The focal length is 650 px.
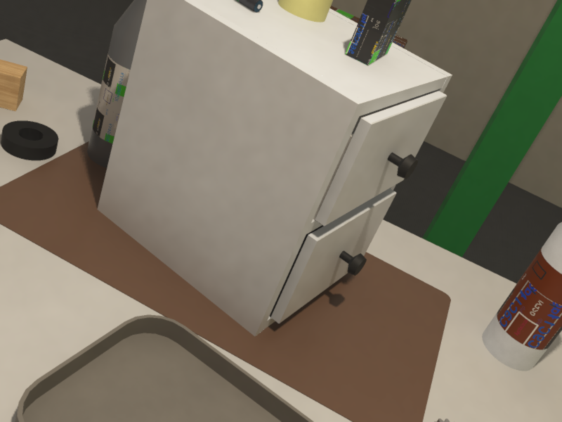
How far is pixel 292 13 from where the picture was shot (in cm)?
75.0

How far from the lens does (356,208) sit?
755 mm

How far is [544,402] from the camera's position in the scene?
807 mm

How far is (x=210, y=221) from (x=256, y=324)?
0.124 m

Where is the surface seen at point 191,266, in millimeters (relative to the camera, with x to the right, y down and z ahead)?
(-103, 64, 750)

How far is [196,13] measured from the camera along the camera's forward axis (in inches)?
25.50

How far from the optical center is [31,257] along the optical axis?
27.87 inches

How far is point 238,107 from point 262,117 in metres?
0.030

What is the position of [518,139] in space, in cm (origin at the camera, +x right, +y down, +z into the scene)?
(84.6, -25.4, 231.4)

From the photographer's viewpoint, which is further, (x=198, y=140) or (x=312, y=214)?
(x=198, y=140)

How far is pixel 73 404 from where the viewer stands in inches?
22.50

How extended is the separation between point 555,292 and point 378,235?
0.294 meters

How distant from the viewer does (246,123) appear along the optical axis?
65.1 cm

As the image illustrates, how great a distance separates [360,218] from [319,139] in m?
0.175

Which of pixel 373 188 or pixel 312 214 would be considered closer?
pixel 312 214

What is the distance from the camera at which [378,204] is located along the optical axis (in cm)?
78.8

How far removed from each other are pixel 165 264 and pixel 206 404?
0.204m

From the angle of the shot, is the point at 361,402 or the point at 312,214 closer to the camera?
the point at 312,214

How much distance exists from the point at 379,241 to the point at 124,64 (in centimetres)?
45.2

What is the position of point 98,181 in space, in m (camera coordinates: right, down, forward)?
(-0.243, -0.040, 0.868)

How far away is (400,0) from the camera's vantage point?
2.170 ft
